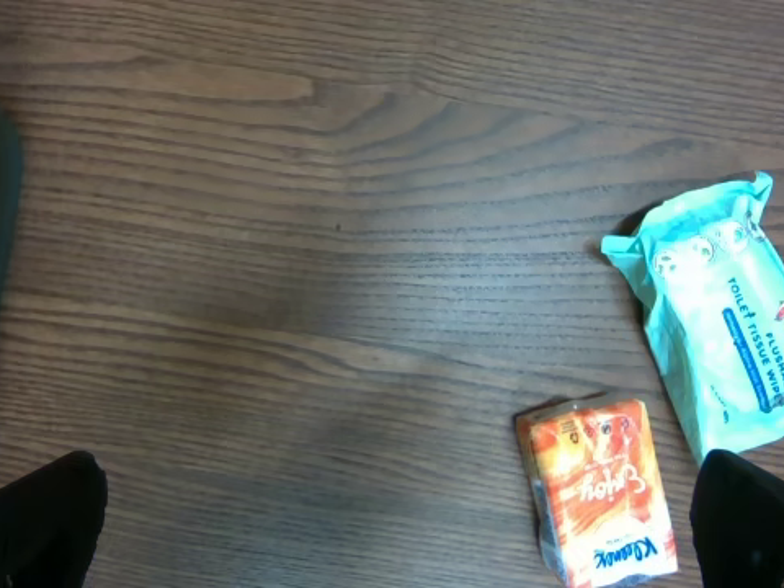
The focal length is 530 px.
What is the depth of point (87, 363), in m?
0.250
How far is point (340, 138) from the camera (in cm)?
25.4
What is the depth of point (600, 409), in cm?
23.1
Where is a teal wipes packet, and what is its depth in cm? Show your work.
Location: (745, 351)
Edge pixels: (678, 196), (777, 437)
Apparent size = sqrt((777 - 678)**2 + (437 - 196)**2) = 261 px
Physical size ~ 11.5 cm
Depth = focal length * physical size / apparent size = 530 * 11.5 / 261 = 23.4 cm
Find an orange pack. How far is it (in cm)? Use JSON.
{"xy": [585, 438], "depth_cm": 22.4}
